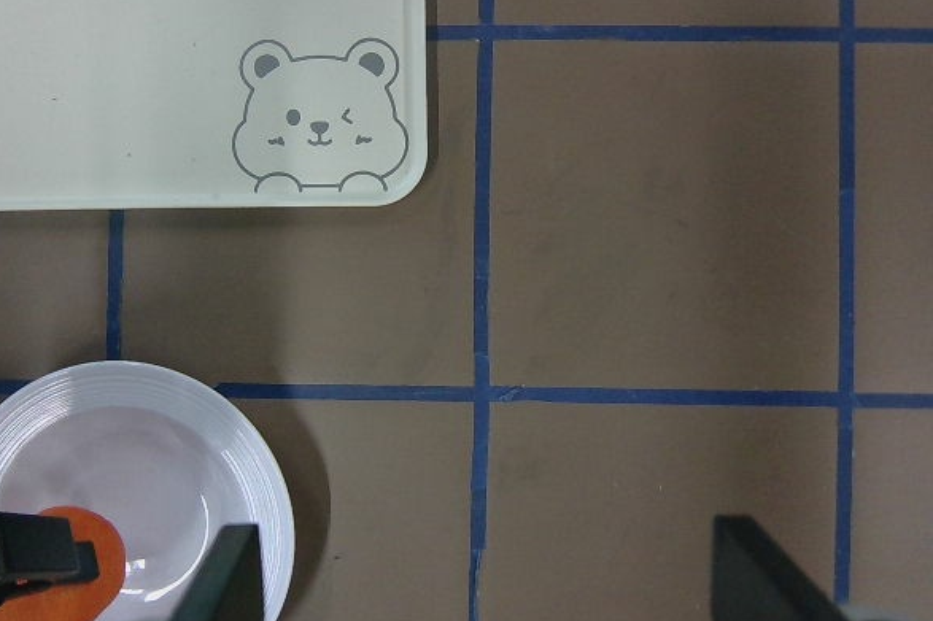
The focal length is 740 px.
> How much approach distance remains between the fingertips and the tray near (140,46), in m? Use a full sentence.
To be level with the tray near (140,46), the gripper must still advance 0.353 m.
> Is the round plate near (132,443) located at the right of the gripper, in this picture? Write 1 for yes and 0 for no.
0
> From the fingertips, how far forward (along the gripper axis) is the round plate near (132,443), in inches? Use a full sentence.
The forward distance from the fingertips along the tool axis to the round plate near (132,443) is 12.3 in.
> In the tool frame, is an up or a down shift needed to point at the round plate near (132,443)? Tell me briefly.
Move down.
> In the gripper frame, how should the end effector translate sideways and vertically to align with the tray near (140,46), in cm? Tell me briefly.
You'd move 20.4 cm to the left and 16.9 cm up.
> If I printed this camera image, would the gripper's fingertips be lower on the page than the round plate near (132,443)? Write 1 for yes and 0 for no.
1.
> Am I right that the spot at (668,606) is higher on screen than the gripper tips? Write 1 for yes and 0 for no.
0.
